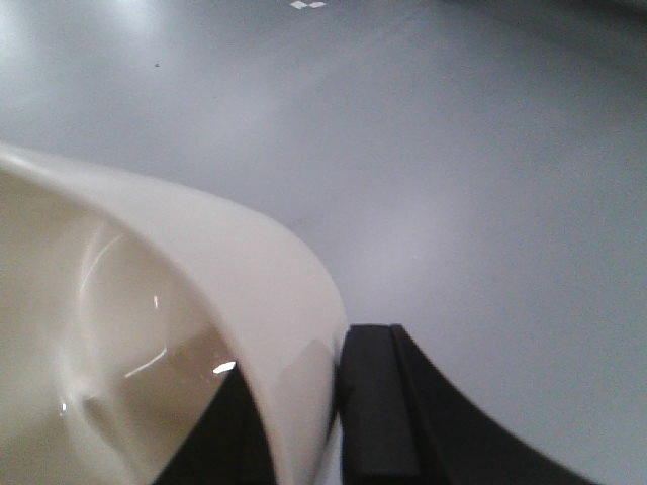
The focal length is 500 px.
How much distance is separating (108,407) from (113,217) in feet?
0.197

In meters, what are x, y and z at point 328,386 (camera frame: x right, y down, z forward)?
(0.001, 0.032, 0.101)

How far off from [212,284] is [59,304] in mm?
48

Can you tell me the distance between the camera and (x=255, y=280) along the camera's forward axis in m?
0.143

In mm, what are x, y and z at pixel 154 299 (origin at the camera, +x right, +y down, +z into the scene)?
(-53, 23, 158)

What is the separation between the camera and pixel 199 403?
0.153m

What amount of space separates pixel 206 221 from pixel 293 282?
0.040 metres

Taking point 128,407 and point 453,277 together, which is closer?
point 128,407

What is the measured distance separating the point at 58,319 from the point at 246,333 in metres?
0.083

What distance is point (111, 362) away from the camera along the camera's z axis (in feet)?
0.521

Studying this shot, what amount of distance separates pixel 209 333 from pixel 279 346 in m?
0.061

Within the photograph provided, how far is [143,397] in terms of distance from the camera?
0.158 metres

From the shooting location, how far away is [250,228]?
0.180 m

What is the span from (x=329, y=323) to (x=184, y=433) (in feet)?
0.214

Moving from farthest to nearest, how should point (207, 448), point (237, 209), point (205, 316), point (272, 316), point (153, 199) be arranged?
point (237, 209)
point (153, 199)
point (205, 316)
point (272, 316)
point (207, 448)

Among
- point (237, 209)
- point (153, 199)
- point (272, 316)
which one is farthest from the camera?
point (237, 209)

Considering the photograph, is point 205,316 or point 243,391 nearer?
point 243,391

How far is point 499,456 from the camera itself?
0.071 m

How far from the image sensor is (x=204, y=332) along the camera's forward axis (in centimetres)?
15.4

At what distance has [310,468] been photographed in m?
0.088

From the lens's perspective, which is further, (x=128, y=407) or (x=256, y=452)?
(x=128, y=407)

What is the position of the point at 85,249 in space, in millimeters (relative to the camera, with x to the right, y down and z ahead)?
(-71, 7, 151)

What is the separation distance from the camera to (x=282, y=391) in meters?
0.086
